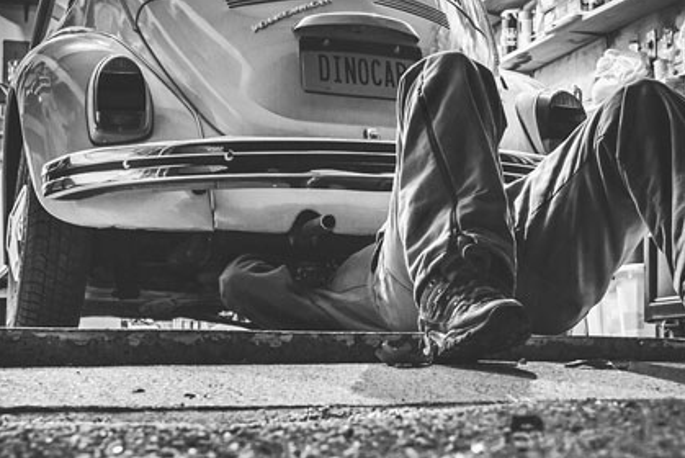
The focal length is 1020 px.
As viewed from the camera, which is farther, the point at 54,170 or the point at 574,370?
the point at 54,170

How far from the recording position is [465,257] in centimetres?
152

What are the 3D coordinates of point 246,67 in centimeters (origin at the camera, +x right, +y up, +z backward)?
(-24, 39, -249)

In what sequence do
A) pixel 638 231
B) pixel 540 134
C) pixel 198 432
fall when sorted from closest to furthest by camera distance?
pixel 198 432 < pixel 638 231 < pixel 540 134

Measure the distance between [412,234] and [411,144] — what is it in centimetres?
16

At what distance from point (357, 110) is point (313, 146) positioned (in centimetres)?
24

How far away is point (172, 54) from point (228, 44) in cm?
14

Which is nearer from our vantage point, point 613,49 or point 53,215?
point 53,215

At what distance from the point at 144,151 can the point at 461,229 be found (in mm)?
967

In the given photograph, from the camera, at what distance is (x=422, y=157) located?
1666mm

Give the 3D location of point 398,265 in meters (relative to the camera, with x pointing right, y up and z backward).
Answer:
(0.10, -0.07, -1.87)

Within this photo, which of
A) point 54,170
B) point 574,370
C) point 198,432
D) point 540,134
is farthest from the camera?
point 540,134

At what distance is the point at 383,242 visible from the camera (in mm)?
2031

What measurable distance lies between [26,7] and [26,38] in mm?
270

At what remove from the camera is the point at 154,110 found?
2.37 meters

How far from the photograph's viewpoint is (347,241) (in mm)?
2494

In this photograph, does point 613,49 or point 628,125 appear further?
point 613,49

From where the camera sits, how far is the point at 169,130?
236 cm

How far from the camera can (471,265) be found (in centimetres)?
152

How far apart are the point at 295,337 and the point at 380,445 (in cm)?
91

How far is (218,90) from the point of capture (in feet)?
8.06

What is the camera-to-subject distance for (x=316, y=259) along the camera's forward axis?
255 centimetres

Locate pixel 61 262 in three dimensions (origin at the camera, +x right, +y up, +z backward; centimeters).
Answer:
(-69, -8, -248)
